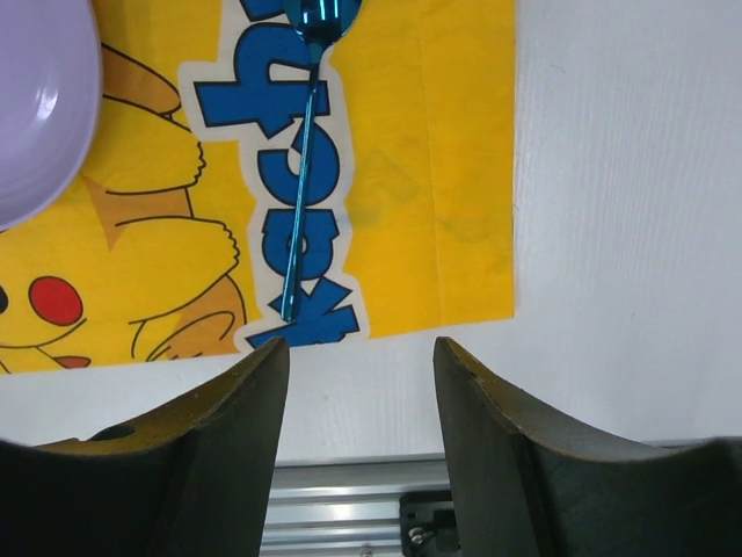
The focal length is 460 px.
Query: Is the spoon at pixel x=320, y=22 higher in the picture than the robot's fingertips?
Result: Yes
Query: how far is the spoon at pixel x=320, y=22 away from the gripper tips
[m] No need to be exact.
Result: Approximately 0.16 meters
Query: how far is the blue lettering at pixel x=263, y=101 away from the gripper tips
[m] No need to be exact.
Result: Approximately 0.15 meters
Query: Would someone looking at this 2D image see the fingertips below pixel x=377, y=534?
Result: No
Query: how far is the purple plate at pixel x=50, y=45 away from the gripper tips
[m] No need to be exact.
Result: Approximately 0.21 meters
